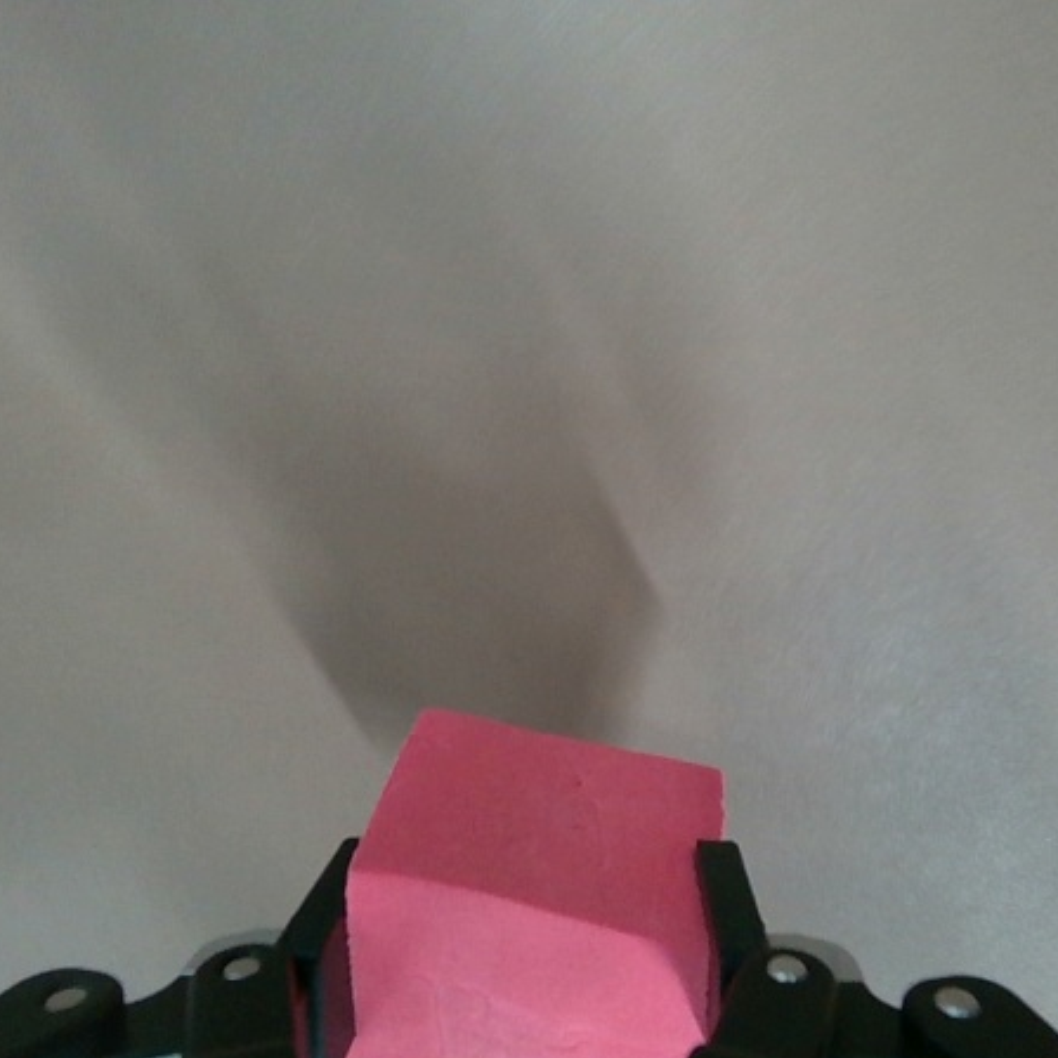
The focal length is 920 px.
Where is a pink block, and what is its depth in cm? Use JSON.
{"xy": [527, 929], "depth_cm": 13.2}
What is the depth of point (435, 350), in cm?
20.5
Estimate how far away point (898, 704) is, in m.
0.224
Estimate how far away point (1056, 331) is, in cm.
19.3
